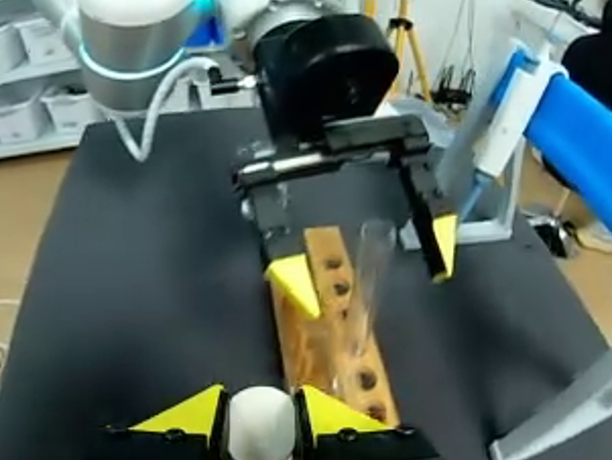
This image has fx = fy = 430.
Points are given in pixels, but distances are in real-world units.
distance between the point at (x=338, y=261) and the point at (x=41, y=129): 2.131 meters
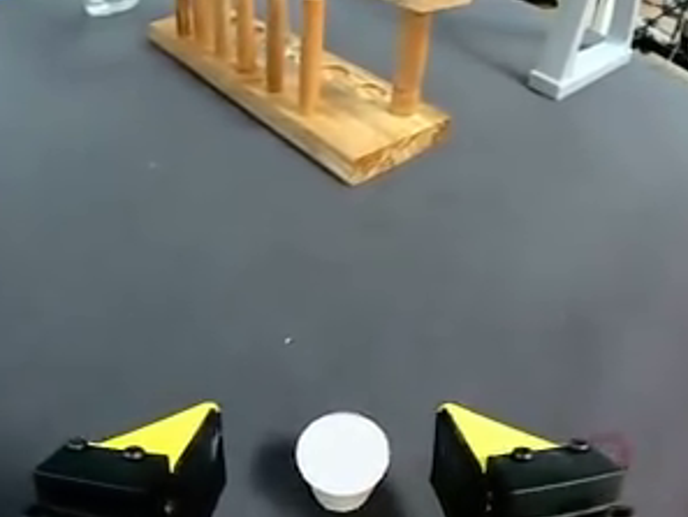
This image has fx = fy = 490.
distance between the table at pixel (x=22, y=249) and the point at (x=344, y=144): 0.152 meters
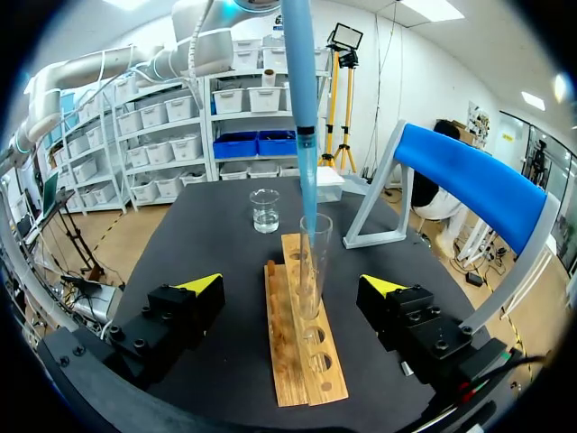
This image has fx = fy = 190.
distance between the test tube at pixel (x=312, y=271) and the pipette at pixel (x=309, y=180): 0.073 meters
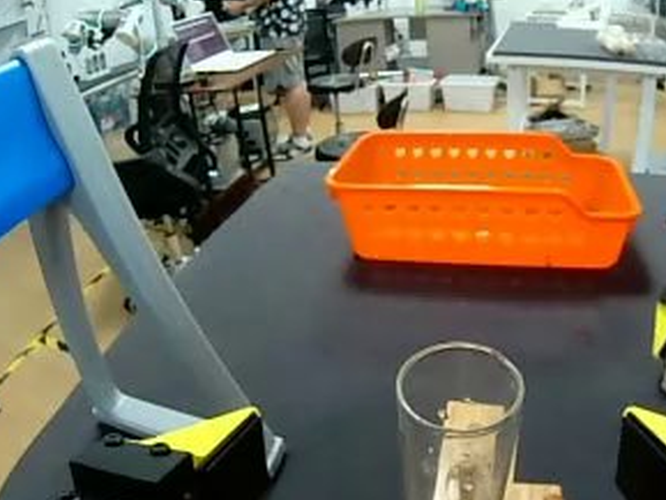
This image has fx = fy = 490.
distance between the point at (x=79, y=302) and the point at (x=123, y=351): 0.151 meters
